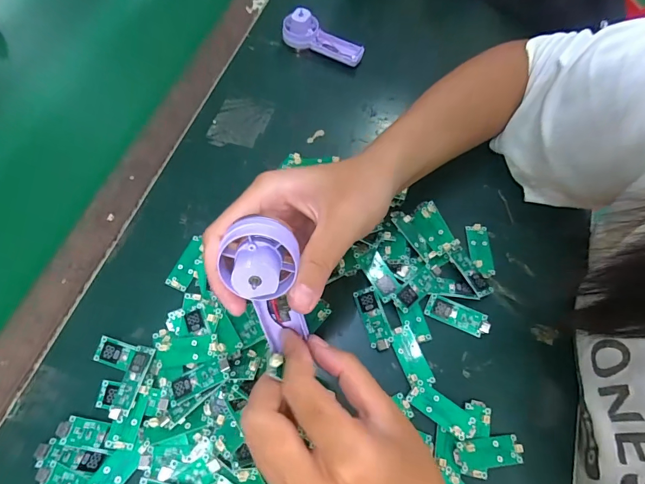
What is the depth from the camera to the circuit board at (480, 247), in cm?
33.6
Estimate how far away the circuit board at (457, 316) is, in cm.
31.2
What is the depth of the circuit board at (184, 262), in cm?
32.2
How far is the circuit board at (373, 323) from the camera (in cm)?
30.6
